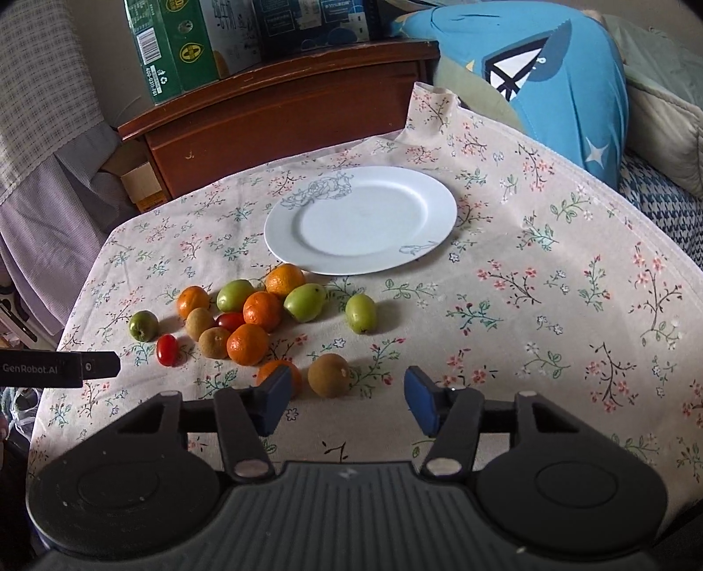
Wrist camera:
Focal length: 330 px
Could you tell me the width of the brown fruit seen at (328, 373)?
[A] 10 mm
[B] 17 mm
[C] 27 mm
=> C
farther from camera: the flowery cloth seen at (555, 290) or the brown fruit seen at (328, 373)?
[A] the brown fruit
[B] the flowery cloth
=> B
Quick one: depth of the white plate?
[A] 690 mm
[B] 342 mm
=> B
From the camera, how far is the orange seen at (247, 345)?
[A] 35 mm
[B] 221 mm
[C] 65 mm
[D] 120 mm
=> B
